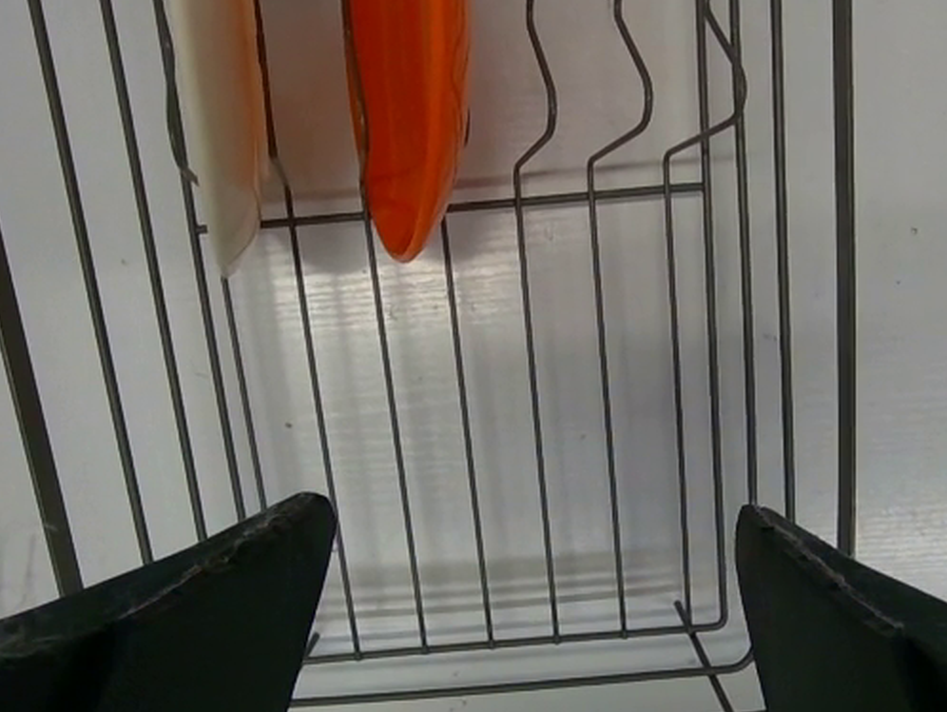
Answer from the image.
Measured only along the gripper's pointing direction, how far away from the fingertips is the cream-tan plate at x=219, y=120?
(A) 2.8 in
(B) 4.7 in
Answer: B
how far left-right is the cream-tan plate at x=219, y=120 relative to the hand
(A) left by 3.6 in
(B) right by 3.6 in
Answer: A
